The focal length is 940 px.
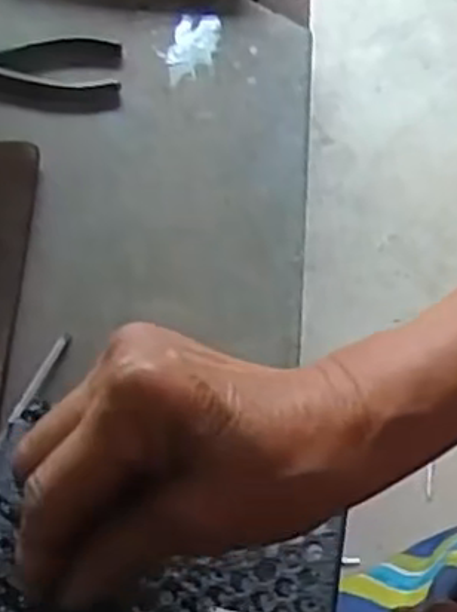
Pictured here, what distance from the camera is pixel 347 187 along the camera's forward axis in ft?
4.109

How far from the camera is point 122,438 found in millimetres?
276

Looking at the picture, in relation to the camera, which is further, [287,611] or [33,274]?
[33,274]

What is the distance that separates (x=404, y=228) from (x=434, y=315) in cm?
90.4

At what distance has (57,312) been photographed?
53.5 centimetres

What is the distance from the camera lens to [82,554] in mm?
295

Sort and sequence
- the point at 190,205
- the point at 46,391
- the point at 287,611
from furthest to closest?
1. the point at 190,205
2. the point at 46,391
3. the point at 287,611

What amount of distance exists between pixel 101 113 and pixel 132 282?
13.5cm

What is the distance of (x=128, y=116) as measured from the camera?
625 millimetres

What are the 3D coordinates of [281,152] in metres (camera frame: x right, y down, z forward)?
(0.034, -0.096, 0.600)

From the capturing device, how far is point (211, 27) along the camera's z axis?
660 millimetres

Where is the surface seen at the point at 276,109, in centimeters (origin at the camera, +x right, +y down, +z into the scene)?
(3.2, -12.6, 61.9)

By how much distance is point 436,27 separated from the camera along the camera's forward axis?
1450 millimetres

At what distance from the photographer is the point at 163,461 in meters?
0.279

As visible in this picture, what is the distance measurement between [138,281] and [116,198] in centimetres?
6.6

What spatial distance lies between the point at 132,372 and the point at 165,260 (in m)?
0.285

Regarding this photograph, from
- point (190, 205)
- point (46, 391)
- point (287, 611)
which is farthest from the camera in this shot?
point (190, 205)

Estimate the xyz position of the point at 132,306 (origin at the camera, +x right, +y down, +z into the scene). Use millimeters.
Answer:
(-53, 1, 541)

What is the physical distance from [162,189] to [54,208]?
6.6cm

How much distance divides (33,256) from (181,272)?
3.32 inches

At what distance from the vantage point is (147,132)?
0.615 meters

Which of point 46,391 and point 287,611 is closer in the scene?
point 287,611
